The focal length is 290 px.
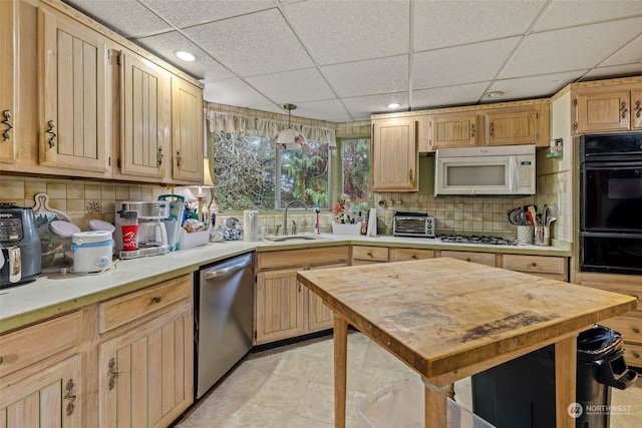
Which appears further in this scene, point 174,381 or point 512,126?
point 512,126

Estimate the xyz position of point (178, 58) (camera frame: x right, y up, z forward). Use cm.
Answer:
(-98, 107, 200)

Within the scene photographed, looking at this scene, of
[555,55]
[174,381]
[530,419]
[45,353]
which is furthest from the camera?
[555,55]

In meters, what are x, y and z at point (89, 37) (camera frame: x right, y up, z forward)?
(-1.20, 0.92, 1.51)

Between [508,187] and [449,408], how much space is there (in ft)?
6.97

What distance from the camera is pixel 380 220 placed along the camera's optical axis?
11.2 ft

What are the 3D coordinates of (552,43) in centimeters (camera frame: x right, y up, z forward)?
(140, 103, 176)

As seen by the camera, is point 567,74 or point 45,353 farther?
point 567,74

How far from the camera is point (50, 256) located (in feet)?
5.05

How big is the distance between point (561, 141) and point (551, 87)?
46 centimetres

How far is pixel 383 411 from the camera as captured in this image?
1.40 meters

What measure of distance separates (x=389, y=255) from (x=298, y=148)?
4.69 feet

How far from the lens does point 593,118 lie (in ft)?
7.33

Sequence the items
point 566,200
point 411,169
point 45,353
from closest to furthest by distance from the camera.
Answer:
point 45,353 < point 566,200 < point 411,169

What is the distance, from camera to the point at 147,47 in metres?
1.86

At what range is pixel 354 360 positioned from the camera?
2.38m

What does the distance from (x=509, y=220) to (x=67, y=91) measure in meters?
3.62

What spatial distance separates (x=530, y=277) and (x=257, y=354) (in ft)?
6.83

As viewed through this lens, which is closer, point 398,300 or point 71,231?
point 398,300

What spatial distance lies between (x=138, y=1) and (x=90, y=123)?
660 millimetres

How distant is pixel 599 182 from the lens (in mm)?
2189

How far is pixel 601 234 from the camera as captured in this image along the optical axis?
2193 millimetres

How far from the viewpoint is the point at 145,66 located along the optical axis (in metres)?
1.83
